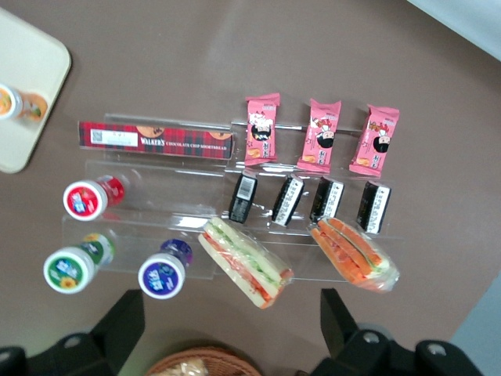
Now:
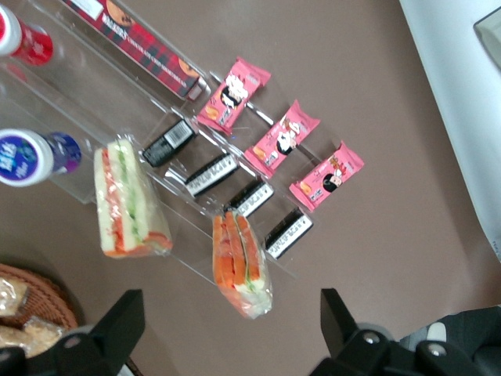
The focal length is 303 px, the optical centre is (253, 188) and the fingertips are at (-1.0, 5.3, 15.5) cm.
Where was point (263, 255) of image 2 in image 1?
[367, 237]
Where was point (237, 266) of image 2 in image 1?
[357, 260]
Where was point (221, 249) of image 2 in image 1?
[336, 255]
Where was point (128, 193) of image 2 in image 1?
[245, 255]
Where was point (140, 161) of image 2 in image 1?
[232, 225]
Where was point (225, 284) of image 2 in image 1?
[358, 279]
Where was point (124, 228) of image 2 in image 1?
[260, 281]
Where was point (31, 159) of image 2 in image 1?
[171, 272]
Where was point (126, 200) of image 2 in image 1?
[247, 261]
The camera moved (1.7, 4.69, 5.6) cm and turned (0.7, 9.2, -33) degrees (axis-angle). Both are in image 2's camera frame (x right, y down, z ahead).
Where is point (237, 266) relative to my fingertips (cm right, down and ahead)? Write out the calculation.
In image 1: (357, 260)
Lens distortion: small
With the camera's turn undone = (357, 260) rotated by (-0.7, -9.2, 33) degrees = (253, 292)
Shift in y = 292 - 266 = 26 px
Pixels from centre = 292 - 188 = 104 px
Depth = (focal length * move down - pixels from centre * move ahead) / shift = (303 * 4.69 - 104 * 5.6) / 26 = (1421.07 - 582.4) / 26 = 838.67 / 26 = 32.3 cm
Right of the camera = (x - centre x) * depth / focal length = (237 - 253) * 32.3 / 303 = -1.7 cm
Down from the camera = (y - centre y) * depth / focal length = (266 - 188) * 32.3 / 303 = 8.3 cm
Offset = (right, down, depth) - fingertips = (-1.7, 8.3, 32.3) - (-1.0, 5.3, 15.5) = (-0.7, 3.0, 16.8) cm
Is that point where the fingertips would close? no
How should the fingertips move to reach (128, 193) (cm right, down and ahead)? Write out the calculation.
In image 1: (245, 255)
Lens distortion: small
With the camera's turn undone = (245, 255) rotated by (-0.7, -9.2, 33) degrees = (161, 231)
Shift in y = 231 - 193 = 38 px
Pixels from centre = 231 - 188 = 43 px
Depth = (focal length * move down - pixels from centre * move ahead) / shift = (303 * 4.69 - 43 * 5.6) / 38 = (1421.07 - 240.8) / 38 = 1180.27 / 38 = 31.1 cm
Right of the camera = (x - centre x) * depth / focal length = (128 - 253) * 31.1 / 303 = -12.8 cm
Down from the camera = (y - centre y) * depth / focal length = (193 - 188) * 31.1 / 303 = 0.5 cm
Offset = (right, down, depth) - fingertips = (-12.8, 0.5, 31.1) - (-1.0, 5.3, 15.5) = (-11.8, -4.8, 15.6) cm
Is that point where the fingertips would close? no
